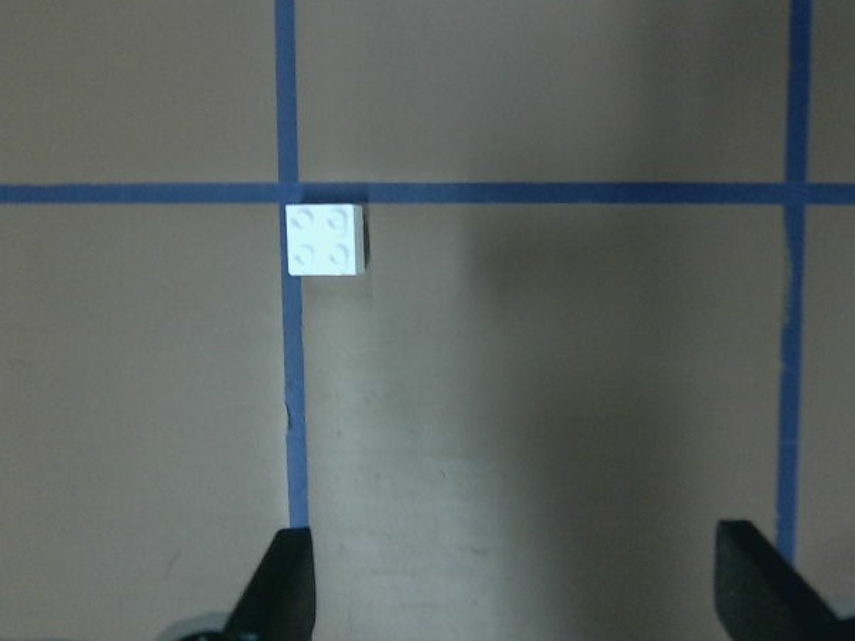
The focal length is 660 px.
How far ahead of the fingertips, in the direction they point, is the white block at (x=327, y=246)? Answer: 5.8 inches.
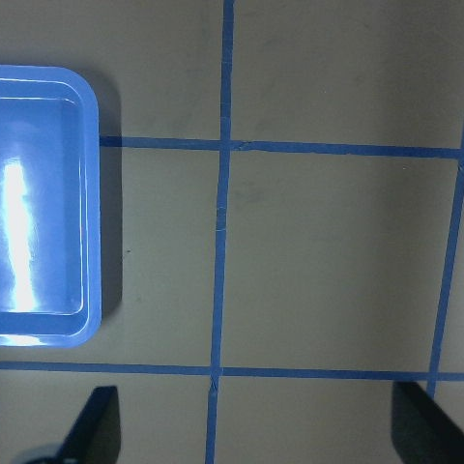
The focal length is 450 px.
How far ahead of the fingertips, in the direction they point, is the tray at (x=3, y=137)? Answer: 11.2 inches.
